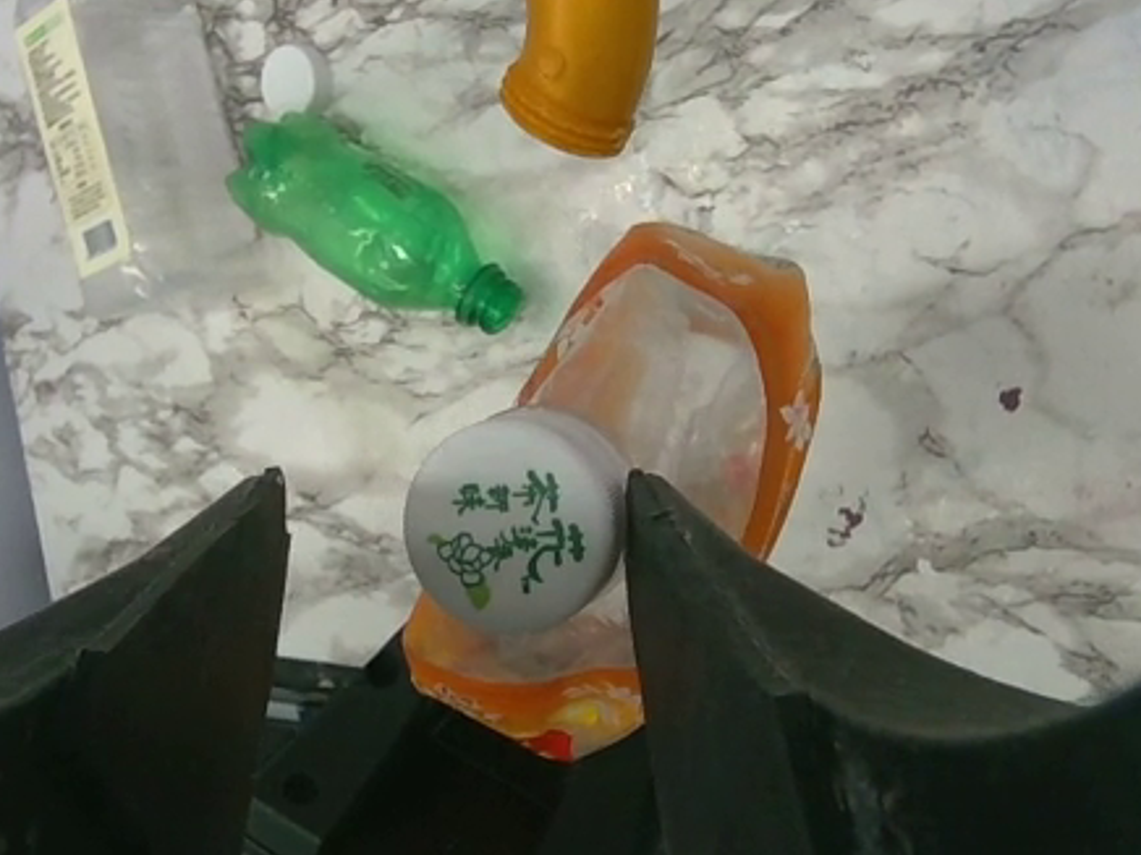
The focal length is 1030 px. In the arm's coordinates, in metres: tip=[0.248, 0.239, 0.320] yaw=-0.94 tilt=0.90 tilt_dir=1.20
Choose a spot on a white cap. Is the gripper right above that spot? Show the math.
White cap: pixel (516, 505)
Going straight down, the gripper lands at: (925, 322)
Gap right in the image ≈ 0.015 m (as if seen from straight overhead; perspective puts the point's pixel left of the landing spot)
Gap up in the image ≈ 0.004 m
Image right, in the arm's axes = (cos(yaw), sin(yaw)) = (cos(-0.94), sin(-0.94)) = (0.590, -0.808)
Image up, in the arm's axes = (-sin(yaw), cos(yaw)) = (0.808, 0.590)
Move = gap right · image right + gap up · image up = 0.015 · (0.590, -0.808) + 0.004 · (0.808, 0.590) = (0.012, -0.010) m
Target = tip + move = (0.248, 0.239) + (0.012, -0.010) = (0.260, 0.229) m
Length of the move = √(0.012² + (-0.010)²) = 0.016 m
Lined up (within 0.02 m)? 0.016 < 0.02, so yes
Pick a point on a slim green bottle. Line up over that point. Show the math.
Slim green bottle: pixel (383, 231)
Going straight down, the gripper lands at: (925, 322)
Gap right in the image ≈ -0.223 m
Gap up in the image ≈ 0.038 m
Image right, in the arm's axes = (cos(yaw), sin(yaw)) = (cos(-0.94), sin(-0.94)) = (0.590, -0.808)
Image up, in the arm's axes = (-sin(yaw), cos(yaw)) = (0.808, 0.590)
Move = gap right · image right + gap up · image up = -0.223 · (0.590, -0.808) + 0.038 · (0.808, 0.590) = (-0.101, 0.203) m
Target = tip + move = (0.248, 0.239) + (-0.101, 0.203) = (0.147, 0.442) m
Length of the move = √((-0.101)² + 0.203²) = 0.227 m
Lined up before the move (within 0.02 m)? 0.227 ≥ 0.02, so no
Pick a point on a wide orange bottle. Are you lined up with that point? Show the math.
Wide orange bottle: pixel (679, 369)
Going straight down, the gripper lands at: (925, 322)
Gap right in the image ≈ 0.011 m (as if seen from straight overhead; perspective puts the point's pixel left of the landing spot)
Gap up in the image ≈ 0.014 m (as if seen from straight overhead; perspective puts the point's pixel below the landing spot)
Image right, in the arm's axes = (cos(yaw), sin(yaw)) = (cos(-0.94), sin(-0.94)) = (0.590, -0.808)
Image up, in the arm's axes = (-sin(yaw), cos(yaw)) = (0.808, 0.590)
Move = gap right · image right + gap up · image up = 0.011 · (0.590, -0.808) + 0.014 · (0.808, 0.590) = (0.018, -0.001) m
Target = tip + move = (0.248, 0.239) + (0.018, -0.001) = (0.266, 0.238) m
Length of the move = √(0.018² + (-0.001)²) = 0.018 m
Lined up (within 0.02 m)? 0.018 < 0.02, so yes
